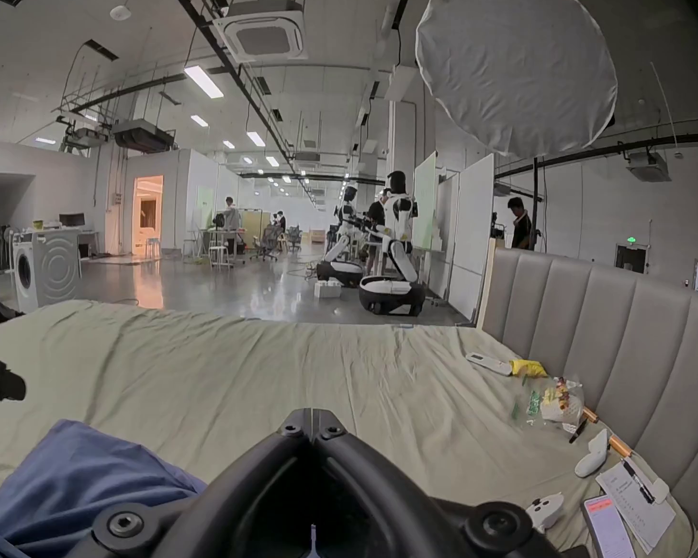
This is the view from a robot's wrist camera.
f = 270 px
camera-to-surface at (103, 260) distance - 4.8 m.
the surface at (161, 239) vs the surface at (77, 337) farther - The surface at (161, 239).
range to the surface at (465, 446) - 0.4 m.
